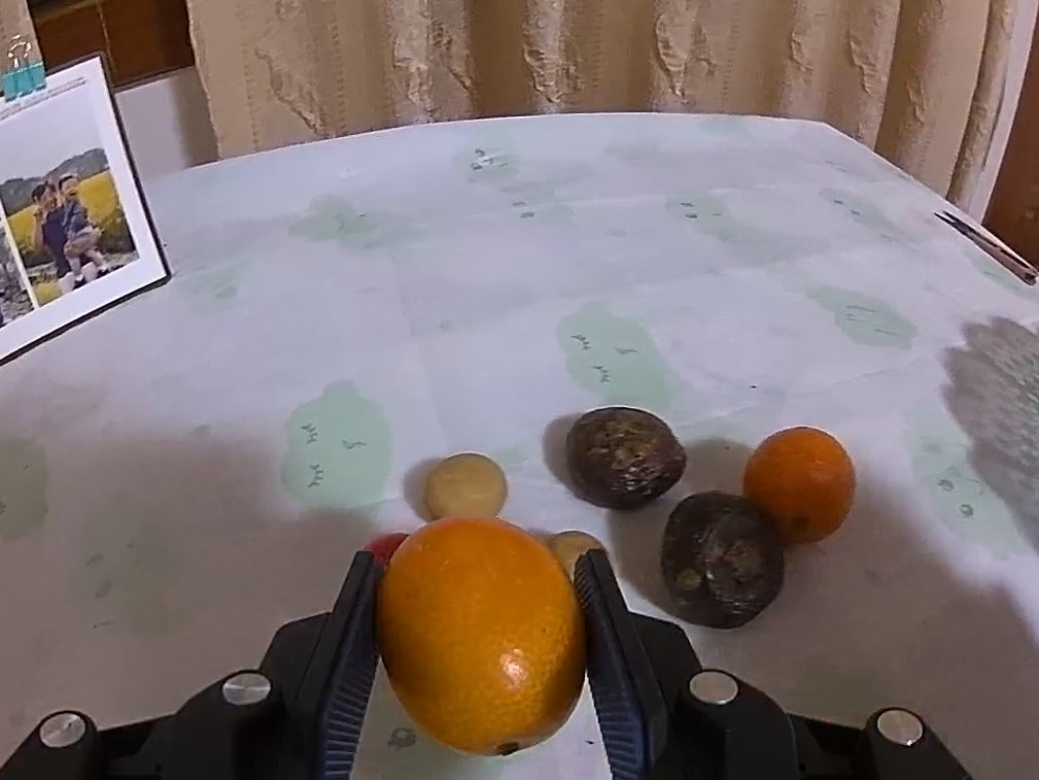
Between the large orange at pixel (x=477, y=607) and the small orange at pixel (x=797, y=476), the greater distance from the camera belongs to the small orange.
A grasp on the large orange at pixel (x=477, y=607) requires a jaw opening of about 34 millimetres.
